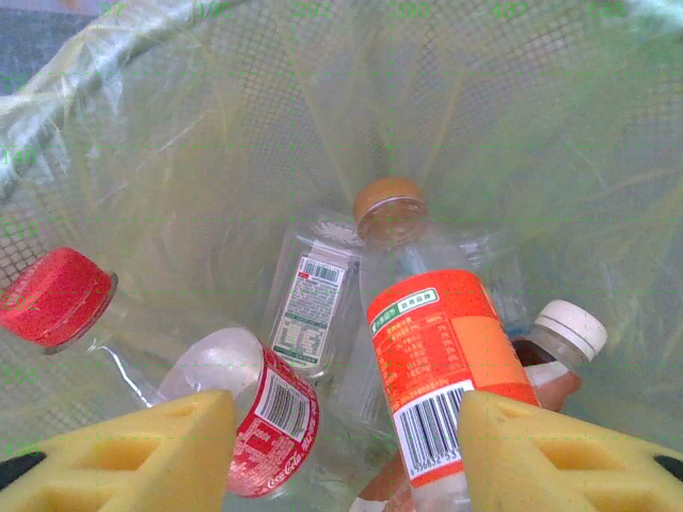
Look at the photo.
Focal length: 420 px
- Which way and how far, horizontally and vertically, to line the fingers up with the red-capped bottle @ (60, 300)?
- Jog 8.7 cm left and 0.5 cm up.
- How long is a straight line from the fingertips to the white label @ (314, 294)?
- 15.3 cm in a straight line.
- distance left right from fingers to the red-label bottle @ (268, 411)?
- Estimate: 3.2 cm left.
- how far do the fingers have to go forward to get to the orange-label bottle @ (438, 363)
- Looks like 5.3 cm.
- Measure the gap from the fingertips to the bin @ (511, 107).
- Something like 13.4 cm.
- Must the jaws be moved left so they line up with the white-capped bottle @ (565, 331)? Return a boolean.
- false
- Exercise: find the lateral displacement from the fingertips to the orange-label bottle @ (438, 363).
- It comes to 3.4 cm right.
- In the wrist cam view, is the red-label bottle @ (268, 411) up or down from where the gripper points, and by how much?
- Should be 5.9 cm down.
